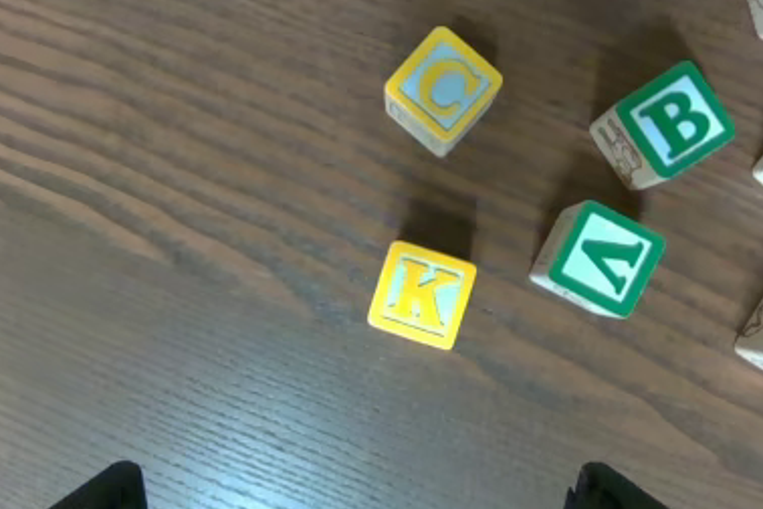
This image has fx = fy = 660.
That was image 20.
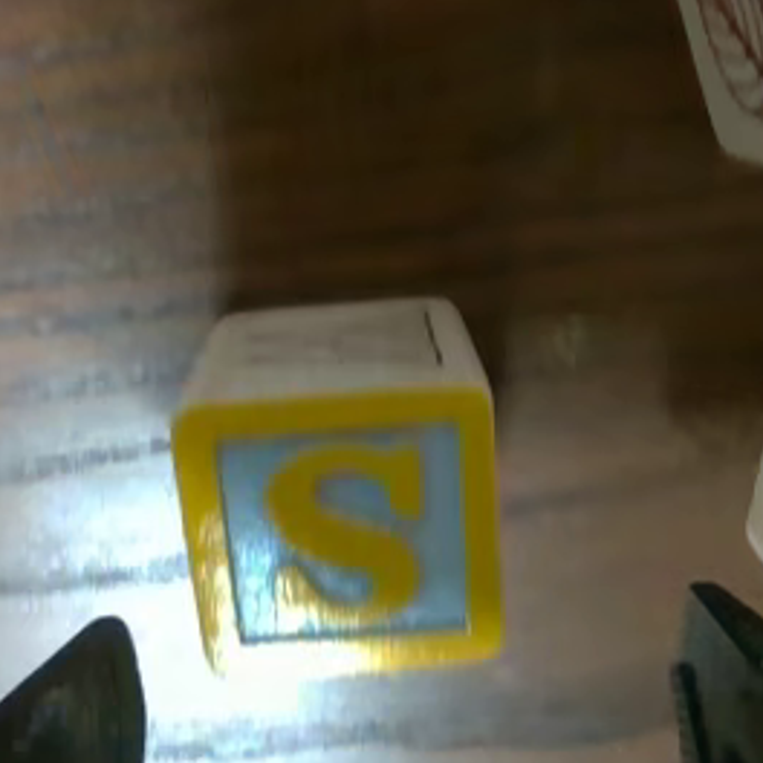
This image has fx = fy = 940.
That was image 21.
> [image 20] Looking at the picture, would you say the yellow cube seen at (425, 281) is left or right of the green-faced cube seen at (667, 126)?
left
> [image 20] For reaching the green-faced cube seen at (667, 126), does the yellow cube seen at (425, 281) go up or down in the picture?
up
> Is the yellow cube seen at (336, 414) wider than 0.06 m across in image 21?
no
